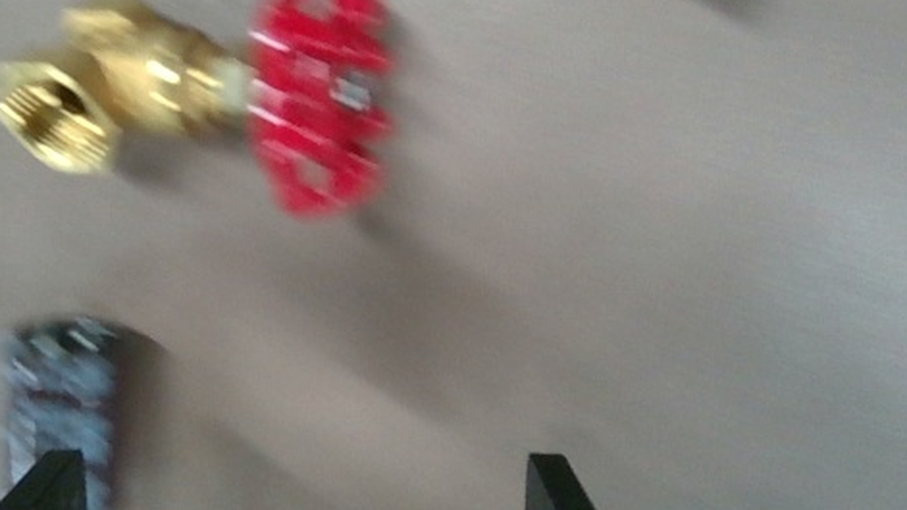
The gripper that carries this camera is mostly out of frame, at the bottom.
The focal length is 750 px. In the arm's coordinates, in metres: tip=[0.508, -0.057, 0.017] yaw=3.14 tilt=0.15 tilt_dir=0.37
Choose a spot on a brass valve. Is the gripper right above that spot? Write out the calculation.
Brass valve: pixel (129, 70)
Going straight down, the gripper lands at: (326, 441)
Offset right in the picture ≈ -0.031 m
Offset up in the picture ≈ 0.093 m
Picture right, in the arm's axes = (cos(yaw), sin(yaw)) = (cos(3.14), sin(3.14)) = (-1.000, 0.002)
Picture up, in the arm's axes = (-sin(yaw), cos(yaw)) = (-0.002, -1.000)
Move = offset right · picture right + offset up · picture up = -0.031 · (-1.000, 0.002) + 0.093 · (-0.002, -1.000) = (0.031, -0.093) m
New position = tip + move = (0.508, -0.057) + (0.031, -0.093) = (0.539, -0.150) m
Distance to move = √(0.031² + (-0.093)²) = 0.098 m
Lined up (within 0.02 m)? 0.098 ≥ 0.02, so no
